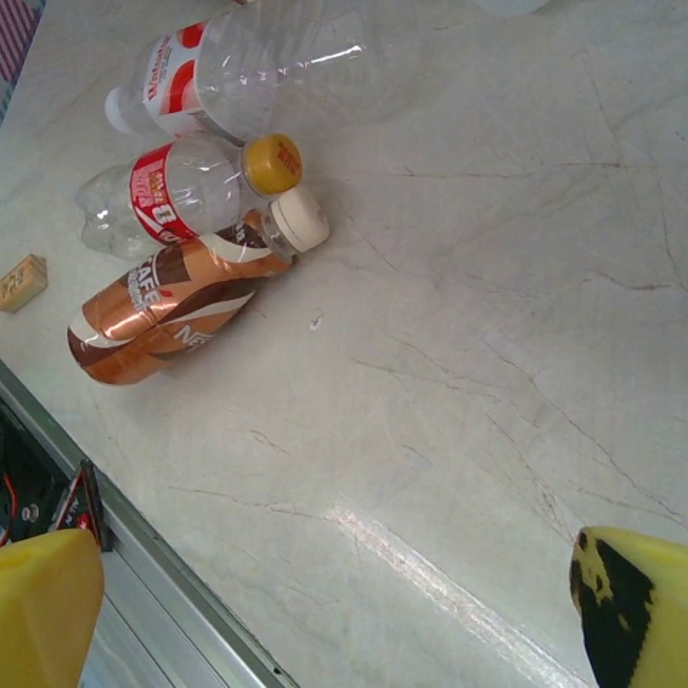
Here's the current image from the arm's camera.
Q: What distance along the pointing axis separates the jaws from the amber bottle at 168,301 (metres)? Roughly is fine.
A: The amber bottle at 168,301: 0.22 metres.
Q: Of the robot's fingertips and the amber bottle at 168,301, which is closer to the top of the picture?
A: The amber bottle at 168,301 is closer to the top edge than the robot's fingertips.
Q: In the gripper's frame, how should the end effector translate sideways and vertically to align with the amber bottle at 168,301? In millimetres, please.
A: You'd move 88 millimetres left and 41 millimetres down.
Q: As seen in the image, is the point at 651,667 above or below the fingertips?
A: The point at 651,667 appears below the fingertips in the image.
